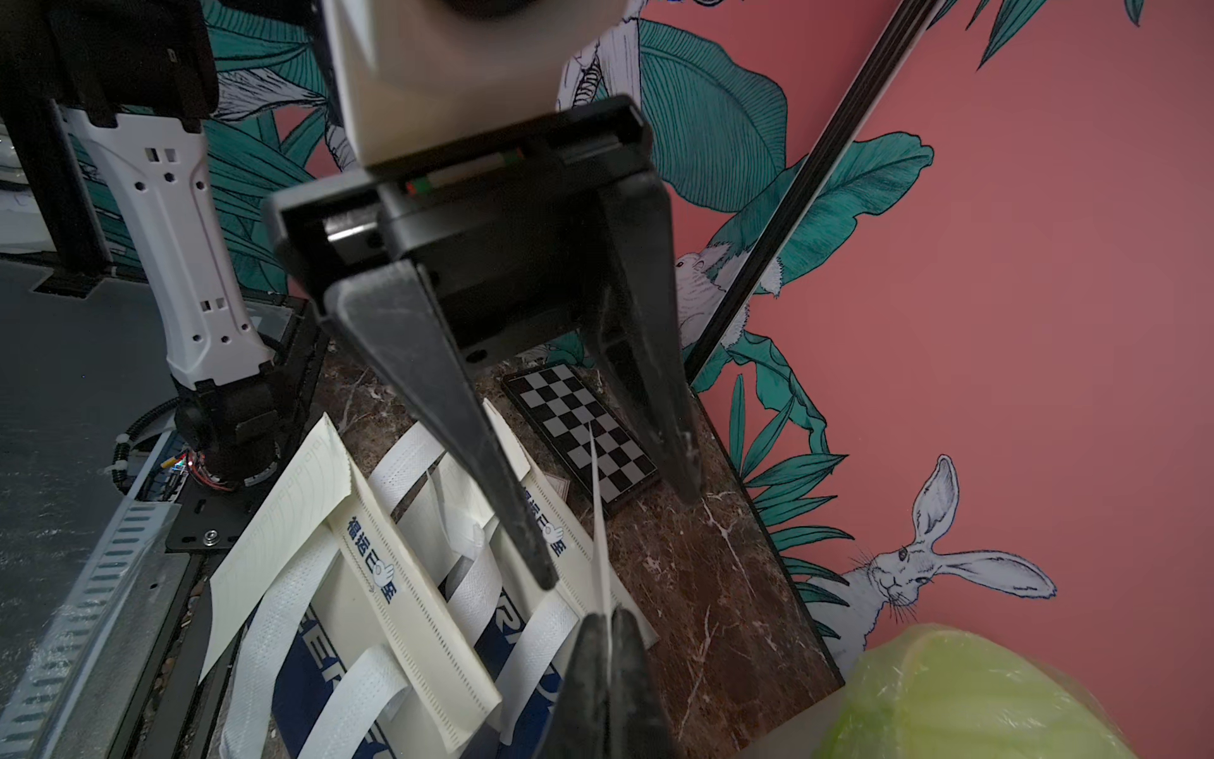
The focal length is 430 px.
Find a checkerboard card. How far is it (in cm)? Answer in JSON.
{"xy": [558, 404], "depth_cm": 72.2}
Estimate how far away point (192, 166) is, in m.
0.314
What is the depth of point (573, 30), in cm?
6.4
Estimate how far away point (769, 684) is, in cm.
55.6
